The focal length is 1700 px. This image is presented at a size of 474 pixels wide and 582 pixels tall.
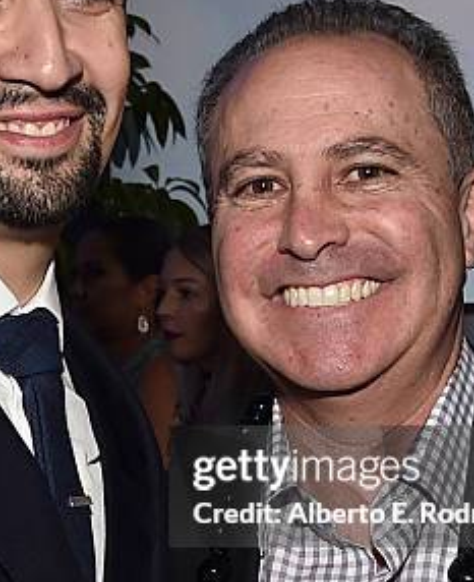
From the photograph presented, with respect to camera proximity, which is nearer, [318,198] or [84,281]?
[318,198]

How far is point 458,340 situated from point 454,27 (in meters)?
4.61

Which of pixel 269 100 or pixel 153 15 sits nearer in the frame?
pixel 269 100

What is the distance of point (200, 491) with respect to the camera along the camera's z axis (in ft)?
6.96

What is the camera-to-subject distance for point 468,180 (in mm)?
2081

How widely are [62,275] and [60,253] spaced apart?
80 mm

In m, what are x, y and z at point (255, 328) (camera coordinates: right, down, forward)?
(0.02, 0.04, 2.01)

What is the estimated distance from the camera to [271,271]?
1.98 metres

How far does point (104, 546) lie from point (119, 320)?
312 cm

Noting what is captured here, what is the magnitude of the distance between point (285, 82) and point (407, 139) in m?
0.16

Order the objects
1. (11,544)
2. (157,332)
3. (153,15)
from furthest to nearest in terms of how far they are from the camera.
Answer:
(153,15) → (157,332) → (11,544)

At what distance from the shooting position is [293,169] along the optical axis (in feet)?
6.43

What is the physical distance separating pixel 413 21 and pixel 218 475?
61cm

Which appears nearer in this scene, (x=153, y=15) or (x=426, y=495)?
(x=426, y=495)

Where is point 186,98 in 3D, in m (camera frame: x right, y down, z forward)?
(-0.19, -0.72, 6.38)

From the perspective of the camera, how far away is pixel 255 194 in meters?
2.00

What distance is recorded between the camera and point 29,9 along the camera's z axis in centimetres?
176

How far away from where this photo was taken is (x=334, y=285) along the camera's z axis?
76.2 inches

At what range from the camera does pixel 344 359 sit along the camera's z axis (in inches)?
77.2

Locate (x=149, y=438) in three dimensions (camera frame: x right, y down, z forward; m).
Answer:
(-0.10, 0.18, 2.02)

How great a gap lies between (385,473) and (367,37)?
0.51 metres

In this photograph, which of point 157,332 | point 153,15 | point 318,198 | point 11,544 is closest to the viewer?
point 11,544

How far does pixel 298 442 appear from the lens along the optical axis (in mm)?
2092
